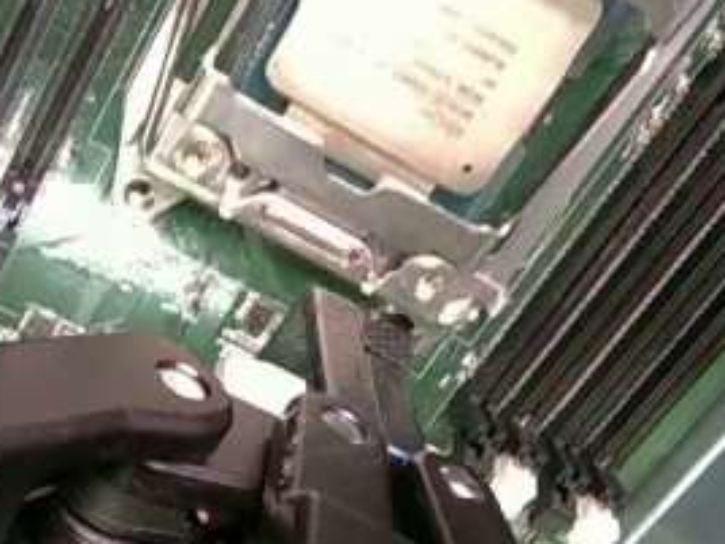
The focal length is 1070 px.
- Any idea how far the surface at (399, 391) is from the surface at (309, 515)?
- 5.2 cm
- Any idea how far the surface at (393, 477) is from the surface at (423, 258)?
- 6.8 cm
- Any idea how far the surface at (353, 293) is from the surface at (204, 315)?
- 2.8 cm
